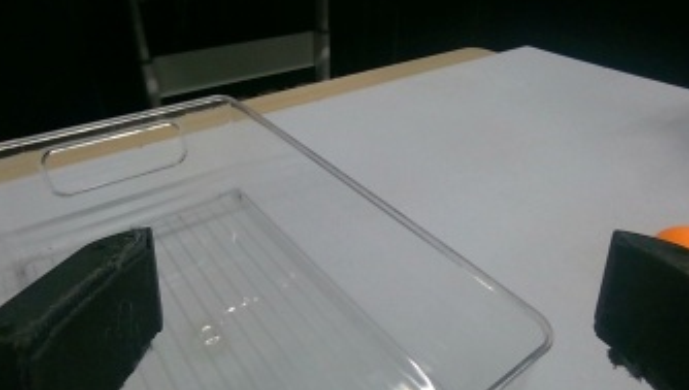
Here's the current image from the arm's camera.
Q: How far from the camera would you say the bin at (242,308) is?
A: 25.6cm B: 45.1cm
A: A
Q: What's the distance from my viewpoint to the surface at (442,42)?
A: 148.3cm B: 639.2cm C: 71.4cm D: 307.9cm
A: A
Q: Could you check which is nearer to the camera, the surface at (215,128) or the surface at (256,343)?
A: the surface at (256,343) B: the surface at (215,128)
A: A
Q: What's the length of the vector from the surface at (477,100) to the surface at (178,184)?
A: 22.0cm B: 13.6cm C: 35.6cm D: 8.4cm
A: C
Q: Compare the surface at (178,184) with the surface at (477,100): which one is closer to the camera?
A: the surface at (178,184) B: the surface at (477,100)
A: A
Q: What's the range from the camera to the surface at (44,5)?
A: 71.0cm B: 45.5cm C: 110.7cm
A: C
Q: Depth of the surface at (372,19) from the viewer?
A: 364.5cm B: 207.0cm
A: B
